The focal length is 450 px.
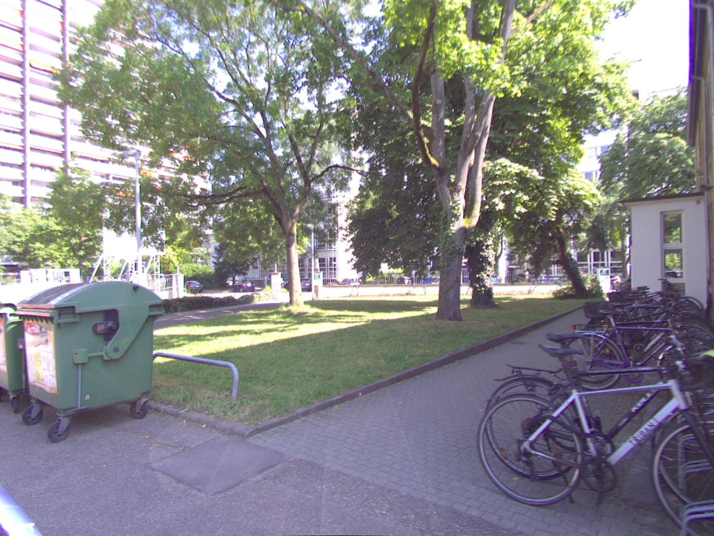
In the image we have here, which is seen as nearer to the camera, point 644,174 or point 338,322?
point 338,322

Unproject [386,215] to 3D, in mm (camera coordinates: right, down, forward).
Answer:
(1308, -2242, 19812)

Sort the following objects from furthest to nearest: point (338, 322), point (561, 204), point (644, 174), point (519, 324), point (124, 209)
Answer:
point (644, 174) → point (561, 204) → point (124, 209) → point (338, 322) → point (519, 324)

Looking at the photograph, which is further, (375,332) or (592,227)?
(592,227)

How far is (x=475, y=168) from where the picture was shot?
1222 cm

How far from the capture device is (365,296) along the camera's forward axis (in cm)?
3014

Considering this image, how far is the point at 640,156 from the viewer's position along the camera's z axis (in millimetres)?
34033

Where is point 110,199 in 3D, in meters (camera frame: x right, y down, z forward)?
(-7.57, -2.05, 13.44)

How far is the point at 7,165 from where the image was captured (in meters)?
70.5

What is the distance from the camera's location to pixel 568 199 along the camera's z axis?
66.8 ft

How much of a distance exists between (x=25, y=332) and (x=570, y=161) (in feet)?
65.0

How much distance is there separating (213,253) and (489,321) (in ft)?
208

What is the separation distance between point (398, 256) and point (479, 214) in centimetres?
667

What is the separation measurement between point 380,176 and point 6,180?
254 feet

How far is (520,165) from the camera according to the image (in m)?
14.5

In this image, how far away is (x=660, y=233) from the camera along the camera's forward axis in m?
14.8

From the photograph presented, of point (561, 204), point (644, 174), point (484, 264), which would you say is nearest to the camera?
point (484, 264)

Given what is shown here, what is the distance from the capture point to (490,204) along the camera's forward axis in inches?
581

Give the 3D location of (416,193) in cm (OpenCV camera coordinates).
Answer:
(226, -277, 1718)

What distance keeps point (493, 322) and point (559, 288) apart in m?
19.4

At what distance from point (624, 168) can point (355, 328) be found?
30.6 metres

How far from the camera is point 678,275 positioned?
54.2 ft

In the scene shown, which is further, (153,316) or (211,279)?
(211,279)
